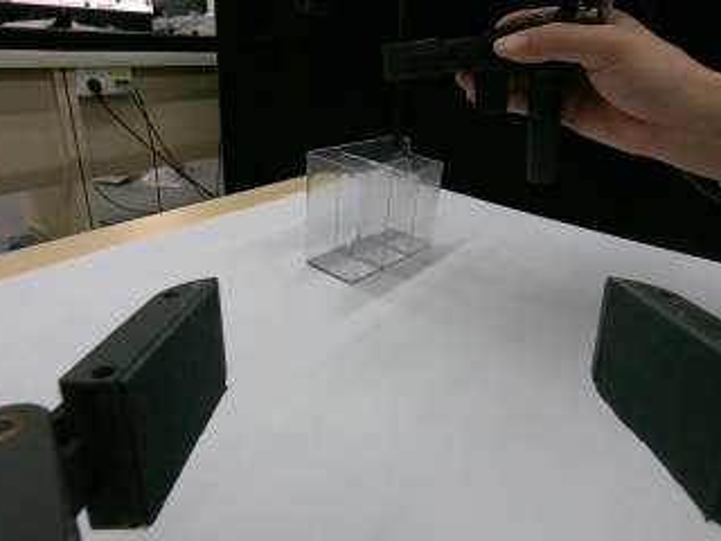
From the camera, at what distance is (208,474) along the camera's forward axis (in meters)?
0.239

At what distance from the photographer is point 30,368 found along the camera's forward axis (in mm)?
297

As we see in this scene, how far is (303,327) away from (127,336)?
0.932 ft

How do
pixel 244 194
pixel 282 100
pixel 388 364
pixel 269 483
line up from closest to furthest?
pixel 269 483, pixel 388 364, pixel 244 194, pixel 282 100

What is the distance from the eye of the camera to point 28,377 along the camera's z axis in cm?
29.0

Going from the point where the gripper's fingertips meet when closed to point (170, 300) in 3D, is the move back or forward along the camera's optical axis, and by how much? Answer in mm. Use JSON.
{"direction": "back", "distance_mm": 26}

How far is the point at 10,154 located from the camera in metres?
1.357

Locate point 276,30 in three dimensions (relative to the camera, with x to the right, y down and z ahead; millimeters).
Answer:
(-226, -646, 1317)

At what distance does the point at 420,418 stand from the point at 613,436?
114mm

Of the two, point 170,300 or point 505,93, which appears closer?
point 170,300

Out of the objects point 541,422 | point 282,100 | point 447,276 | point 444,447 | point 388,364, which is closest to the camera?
point 444,447

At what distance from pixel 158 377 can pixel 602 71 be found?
1.023ft

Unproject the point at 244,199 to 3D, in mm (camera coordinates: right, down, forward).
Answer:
(-150, -92, 637)

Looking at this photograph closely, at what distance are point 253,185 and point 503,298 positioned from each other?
4.245ft

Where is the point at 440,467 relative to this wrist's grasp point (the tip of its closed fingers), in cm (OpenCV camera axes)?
(2.9, 9.5, 13.9)

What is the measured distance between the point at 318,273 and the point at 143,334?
0.360 m

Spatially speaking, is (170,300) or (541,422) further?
(541,422)

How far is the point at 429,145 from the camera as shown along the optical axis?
1.149 meters

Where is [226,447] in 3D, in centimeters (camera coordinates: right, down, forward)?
(-6.9, 9.2, 25.5)

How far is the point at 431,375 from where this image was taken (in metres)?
0.320

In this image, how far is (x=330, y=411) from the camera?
0.284 m

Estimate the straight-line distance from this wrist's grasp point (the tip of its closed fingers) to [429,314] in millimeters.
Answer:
278

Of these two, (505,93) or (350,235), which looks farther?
(350,235)

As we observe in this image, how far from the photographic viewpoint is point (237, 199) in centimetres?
63.5

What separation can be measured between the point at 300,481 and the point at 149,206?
1.716 metres

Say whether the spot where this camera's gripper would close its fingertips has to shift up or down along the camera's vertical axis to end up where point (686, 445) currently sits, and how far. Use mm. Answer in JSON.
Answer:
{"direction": "down", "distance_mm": 20}

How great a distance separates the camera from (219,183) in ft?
5.874
